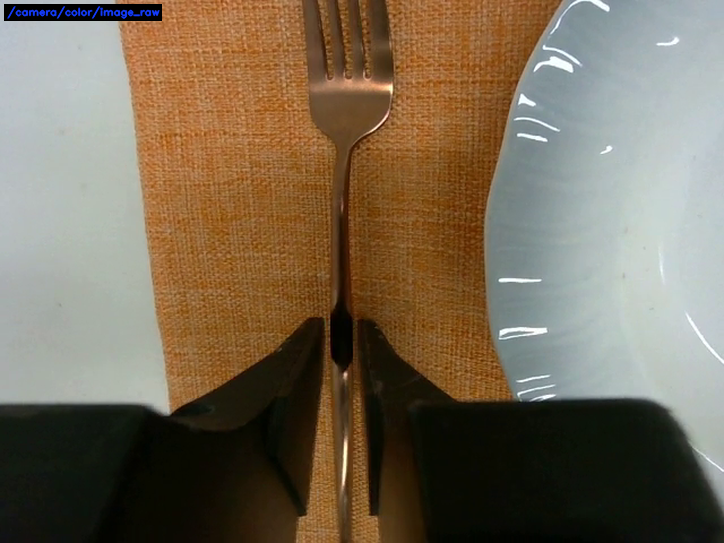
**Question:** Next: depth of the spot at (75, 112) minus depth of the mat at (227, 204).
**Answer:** The distance from the camera to the spot at (75, 112) exceeds that to the mat at (227, 204) by 0.027 m.

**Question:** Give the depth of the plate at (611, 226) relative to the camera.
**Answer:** Looking through the camera, the plate at (611, 226) is about 0.096 m away.

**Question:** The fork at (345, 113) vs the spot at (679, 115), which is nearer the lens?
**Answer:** Between the fork at (345, 113) and the spot at (679, 115), the lens is nearest to the spot at (679, 115).

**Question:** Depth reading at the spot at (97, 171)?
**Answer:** The spot at (97, 171) has a depth from the camera of 0.180 m.

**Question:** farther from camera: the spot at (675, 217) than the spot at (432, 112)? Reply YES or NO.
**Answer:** NO.

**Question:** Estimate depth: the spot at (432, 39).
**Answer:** From where the picture was taken, the spot at (432, 39) is about 0.121 m away.

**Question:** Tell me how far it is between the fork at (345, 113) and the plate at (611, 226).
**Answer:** The distance separating the fork at (345, 113) and the plate at (611, 226) is roughly 0.080 m.

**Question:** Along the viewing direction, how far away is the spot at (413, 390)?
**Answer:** The camera sees the spot at (413, 390) at a depth of 0.085 m.

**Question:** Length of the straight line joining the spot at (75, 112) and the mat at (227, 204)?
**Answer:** The distance from the spot at (75, 112) to the mat at (227, 204) is 0.086 m.

